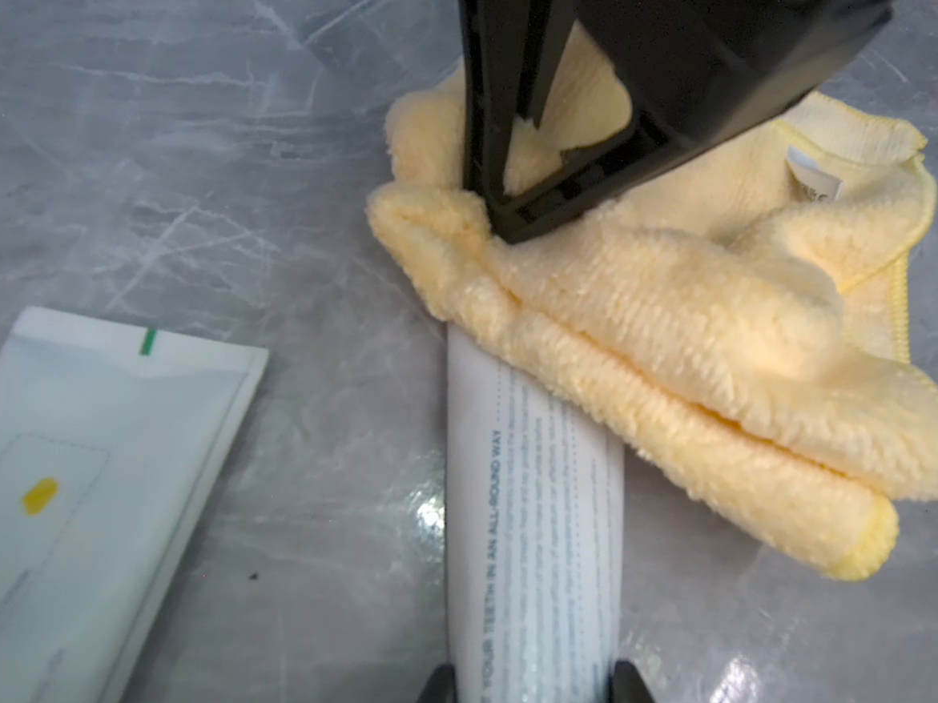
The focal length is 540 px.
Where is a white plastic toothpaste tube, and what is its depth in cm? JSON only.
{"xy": [534, 465], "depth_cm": 10.7}
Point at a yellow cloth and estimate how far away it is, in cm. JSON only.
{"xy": [706, 311], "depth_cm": 10.1}
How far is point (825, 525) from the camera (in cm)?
9.6
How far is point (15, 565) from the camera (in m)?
0.095
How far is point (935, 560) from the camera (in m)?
0.133
